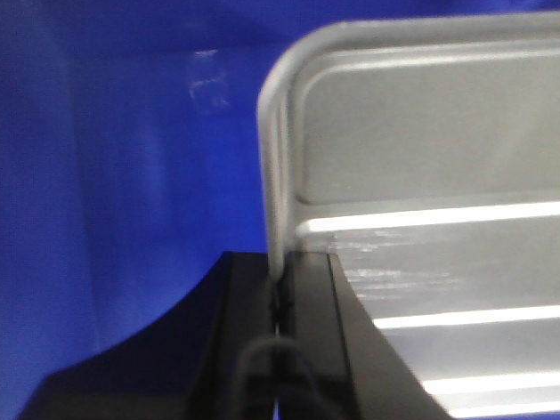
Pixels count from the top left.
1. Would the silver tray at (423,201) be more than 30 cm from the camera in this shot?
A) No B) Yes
A) No
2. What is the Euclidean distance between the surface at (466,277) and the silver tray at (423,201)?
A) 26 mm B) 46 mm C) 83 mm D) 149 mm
B) 46 mm
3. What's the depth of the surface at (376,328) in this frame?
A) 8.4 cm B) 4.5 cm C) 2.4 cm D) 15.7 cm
A) 8.4 cm
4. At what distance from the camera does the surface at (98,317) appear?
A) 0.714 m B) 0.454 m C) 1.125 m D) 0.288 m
D) 0.288 m
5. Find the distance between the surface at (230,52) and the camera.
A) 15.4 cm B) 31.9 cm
B) 31.9 cm
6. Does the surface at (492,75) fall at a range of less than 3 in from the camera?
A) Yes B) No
B) No
